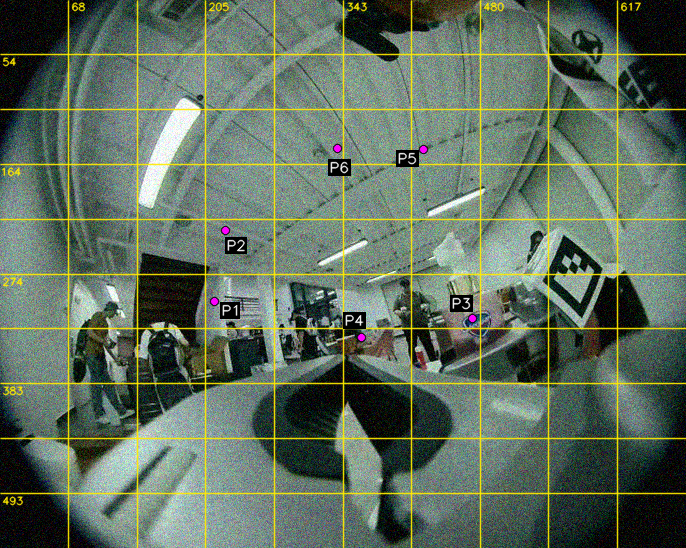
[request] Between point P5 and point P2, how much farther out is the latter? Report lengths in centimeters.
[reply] Around 47 cm
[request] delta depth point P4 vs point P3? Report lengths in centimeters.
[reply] Around 458 cm
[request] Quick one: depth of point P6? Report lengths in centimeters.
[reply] Around 144 cm
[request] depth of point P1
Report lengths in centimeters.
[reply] Around 243 cm
